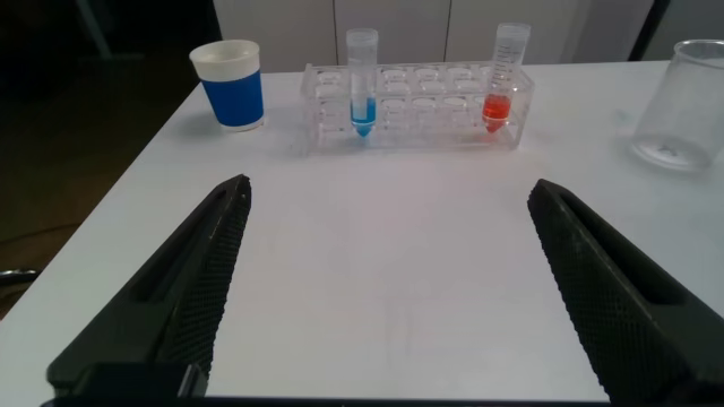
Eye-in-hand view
### With the gripper opened to 1.2 inches, will the blue paper cup fit between the fingers? Reply YES or NO.
NO

### The blue paper cup — real length? Tell me briefly.
The length of the blue paper cup is about 4.3 inches.

